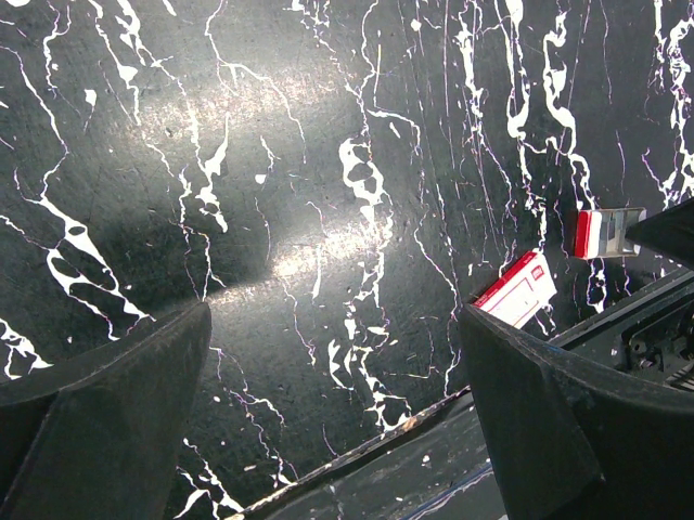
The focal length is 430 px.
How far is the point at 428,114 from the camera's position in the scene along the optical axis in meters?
0.275

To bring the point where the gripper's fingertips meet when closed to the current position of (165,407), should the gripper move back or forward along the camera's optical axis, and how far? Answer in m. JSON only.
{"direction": "back", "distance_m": 0.042}

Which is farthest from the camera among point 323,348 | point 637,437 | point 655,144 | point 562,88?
point 655,144

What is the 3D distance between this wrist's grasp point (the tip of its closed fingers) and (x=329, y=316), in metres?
0.124

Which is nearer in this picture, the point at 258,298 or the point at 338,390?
the point at 258,298

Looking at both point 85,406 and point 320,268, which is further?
point 320,268

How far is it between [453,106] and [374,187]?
0.078 m

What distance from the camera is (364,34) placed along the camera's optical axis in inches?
9.83

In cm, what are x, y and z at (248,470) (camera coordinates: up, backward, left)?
(-13.3, -27.0, 5.8)

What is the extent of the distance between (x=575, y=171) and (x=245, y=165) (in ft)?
0.840

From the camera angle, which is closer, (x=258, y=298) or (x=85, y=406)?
(x=85, y=406)

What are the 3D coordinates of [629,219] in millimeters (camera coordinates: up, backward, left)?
(37, -349, -241)

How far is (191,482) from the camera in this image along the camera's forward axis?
257 millimetres

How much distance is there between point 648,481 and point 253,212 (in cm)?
21.2

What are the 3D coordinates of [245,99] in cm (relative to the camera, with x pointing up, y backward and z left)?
(9.0, -23.1, 5.1)

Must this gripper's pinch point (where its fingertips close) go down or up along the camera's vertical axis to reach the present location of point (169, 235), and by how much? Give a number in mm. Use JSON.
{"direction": "up", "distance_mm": 33}

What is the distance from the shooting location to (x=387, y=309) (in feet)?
0.945

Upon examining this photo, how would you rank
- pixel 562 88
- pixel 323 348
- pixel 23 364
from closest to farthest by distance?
pixel 23 364 < pixel 323 348 < pixel 562 88

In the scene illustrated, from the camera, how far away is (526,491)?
10.3 centimetres

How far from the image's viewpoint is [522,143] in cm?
30.7

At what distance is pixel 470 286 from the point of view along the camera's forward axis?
0.311m

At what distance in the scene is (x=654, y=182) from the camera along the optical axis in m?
0.368

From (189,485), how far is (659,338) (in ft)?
1.418

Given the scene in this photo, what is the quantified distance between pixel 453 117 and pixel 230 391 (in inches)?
8.92

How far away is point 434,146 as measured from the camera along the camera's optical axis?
280mm

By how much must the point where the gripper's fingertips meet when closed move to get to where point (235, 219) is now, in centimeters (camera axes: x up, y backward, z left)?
(4.3, -9.1, 5.6)

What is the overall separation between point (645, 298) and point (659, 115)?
163 mm
